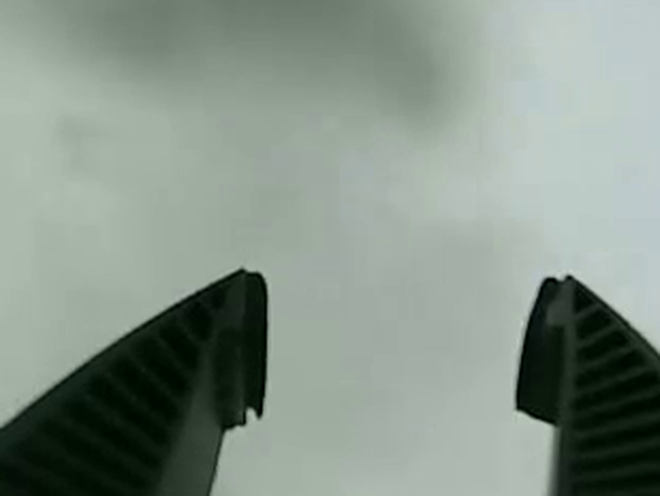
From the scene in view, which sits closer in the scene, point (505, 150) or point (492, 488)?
point (505, 150)

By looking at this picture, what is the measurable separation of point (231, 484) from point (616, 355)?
14.0 centimetres

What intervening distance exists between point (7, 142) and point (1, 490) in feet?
0.303

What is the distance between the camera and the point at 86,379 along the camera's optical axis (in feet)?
0.351

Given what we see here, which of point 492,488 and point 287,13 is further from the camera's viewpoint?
point 492,488

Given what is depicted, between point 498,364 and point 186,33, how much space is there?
0.278ft

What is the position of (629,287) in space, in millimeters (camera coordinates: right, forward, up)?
(49, 163, -6)

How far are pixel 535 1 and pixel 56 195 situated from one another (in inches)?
3.69

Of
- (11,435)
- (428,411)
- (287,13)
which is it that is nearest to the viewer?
(11,435)

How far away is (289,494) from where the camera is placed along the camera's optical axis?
9.03 inches

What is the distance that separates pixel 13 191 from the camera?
0.178 metres

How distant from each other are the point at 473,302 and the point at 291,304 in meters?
0.034

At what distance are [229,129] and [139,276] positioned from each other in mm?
44

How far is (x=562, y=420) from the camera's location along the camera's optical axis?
10.2 cm

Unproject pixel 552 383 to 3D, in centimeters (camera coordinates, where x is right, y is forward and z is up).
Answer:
(2.6, 11.8, -1.6)

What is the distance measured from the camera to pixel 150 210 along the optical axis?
0.174m

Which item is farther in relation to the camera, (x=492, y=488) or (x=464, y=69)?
(x=492, y=488)

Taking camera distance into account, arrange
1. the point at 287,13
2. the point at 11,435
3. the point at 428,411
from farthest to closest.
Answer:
1. the point at 428,411
2. the point at 287,13
3. the point at 11,435

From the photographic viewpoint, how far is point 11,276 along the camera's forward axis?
0.196 m

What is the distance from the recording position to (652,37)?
0.131 metres

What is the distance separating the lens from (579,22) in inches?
5.19

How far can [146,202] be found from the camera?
0.173 meters

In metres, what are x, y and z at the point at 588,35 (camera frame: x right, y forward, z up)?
(0.035, 0.133, 0.029)
